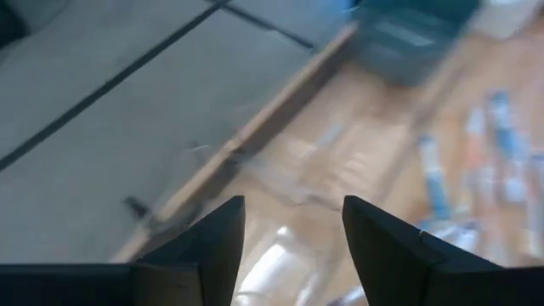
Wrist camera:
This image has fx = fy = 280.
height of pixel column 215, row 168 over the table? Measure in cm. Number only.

1.5

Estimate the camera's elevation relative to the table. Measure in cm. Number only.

32.9

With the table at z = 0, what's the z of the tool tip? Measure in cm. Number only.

22.4

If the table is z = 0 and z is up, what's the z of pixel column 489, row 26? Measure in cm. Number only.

1.9

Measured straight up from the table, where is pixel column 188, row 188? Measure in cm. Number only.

1.6

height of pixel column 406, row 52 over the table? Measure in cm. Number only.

7.2

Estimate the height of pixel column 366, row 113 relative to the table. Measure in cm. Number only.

0.0

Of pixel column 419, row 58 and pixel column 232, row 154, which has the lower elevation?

pixel column 232, row 154

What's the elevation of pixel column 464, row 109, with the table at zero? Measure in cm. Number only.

0.0

